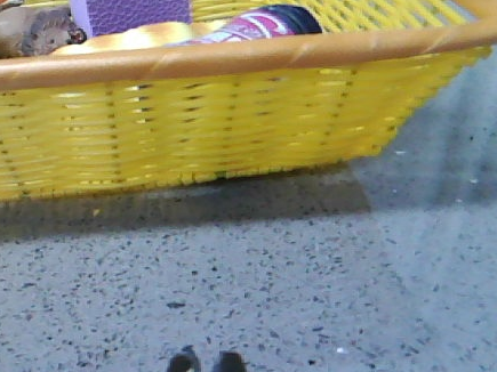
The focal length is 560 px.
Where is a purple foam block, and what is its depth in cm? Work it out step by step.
Position in the image: (107, 7)
Edges: (71, 7), (189, 7)
Size in the image = 189 - 71 = 118 px
Real size ≈ 6.9 cm
Distance = focal length · real size / size in the image = 560 · 6.9 / 118 = 32.7 cm
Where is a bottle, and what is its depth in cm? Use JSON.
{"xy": [275, 19], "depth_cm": 24.8}
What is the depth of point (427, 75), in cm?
19.5
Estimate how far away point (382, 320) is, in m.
0.183
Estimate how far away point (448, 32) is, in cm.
17.6
